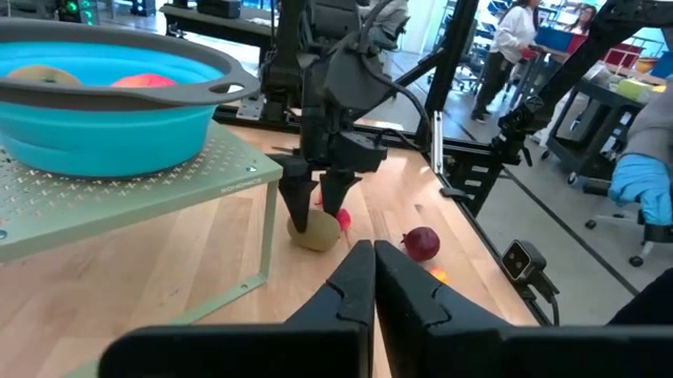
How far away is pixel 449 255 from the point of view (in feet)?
1.669

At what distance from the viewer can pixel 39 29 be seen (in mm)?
290

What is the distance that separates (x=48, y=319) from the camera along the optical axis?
30.8 centimetres

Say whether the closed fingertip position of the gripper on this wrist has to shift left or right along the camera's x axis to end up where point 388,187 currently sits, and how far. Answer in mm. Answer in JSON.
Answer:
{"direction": "right", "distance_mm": 85}

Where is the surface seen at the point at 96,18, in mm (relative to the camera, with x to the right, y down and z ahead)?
(-3158, -2265, 4374)

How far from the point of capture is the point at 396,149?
829 mm

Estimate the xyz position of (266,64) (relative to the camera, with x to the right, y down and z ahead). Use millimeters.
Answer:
(-150, -266, 705)

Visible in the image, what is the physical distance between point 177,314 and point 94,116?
220 mm

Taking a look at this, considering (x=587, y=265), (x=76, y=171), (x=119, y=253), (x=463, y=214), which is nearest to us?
(x=76, y=171)

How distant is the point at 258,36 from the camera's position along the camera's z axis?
3.718ft

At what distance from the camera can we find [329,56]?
0.359 metres

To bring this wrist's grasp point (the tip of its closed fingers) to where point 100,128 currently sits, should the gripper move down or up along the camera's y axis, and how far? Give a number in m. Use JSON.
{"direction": "up", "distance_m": 0.058}

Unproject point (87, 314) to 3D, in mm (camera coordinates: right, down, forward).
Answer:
(-239, 116, 320)

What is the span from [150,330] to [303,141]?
0.399 meters

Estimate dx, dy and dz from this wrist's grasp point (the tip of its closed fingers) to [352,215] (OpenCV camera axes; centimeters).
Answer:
(1.2, 1.9, 44.1)

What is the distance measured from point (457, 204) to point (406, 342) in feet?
2.051

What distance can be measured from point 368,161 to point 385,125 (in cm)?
54.2

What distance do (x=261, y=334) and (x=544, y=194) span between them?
3.553 metres

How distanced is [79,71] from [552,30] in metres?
4.560

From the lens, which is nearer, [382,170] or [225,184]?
[225,184]

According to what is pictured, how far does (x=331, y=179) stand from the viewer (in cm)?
47.6

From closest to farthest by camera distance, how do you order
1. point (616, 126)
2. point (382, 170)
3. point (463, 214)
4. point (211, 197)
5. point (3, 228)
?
point (3, 228) < point (211, 197) < point (463, 214) < point (382, 170) < point (616, 126)

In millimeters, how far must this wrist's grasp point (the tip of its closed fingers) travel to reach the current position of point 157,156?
201

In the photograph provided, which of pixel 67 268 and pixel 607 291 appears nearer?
pixel 67 268

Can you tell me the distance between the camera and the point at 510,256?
1.610ft

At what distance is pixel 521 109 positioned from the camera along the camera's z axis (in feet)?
2.757

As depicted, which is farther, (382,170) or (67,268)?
(382,170)
